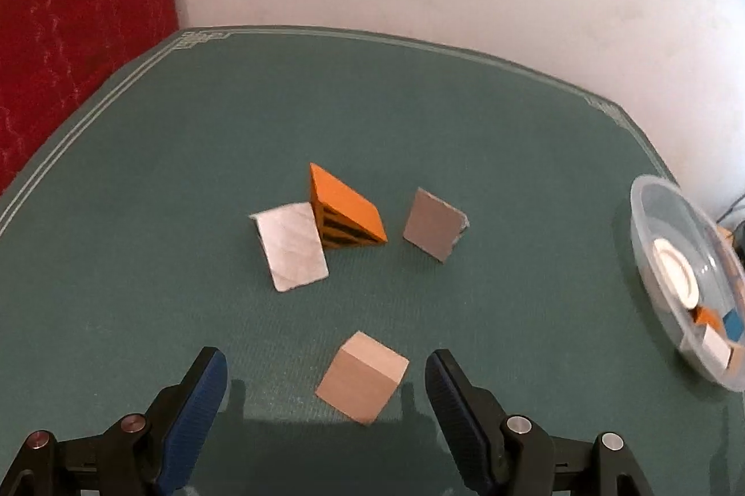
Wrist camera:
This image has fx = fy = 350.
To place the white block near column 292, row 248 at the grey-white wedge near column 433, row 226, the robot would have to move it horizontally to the right in the image.
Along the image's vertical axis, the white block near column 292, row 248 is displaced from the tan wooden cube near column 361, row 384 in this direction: up.
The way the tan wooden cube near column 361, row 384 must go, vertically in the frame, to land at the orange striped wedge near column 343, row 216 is up.
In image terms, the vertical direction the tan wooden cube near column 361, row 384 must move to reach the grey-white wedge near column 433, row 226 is up.
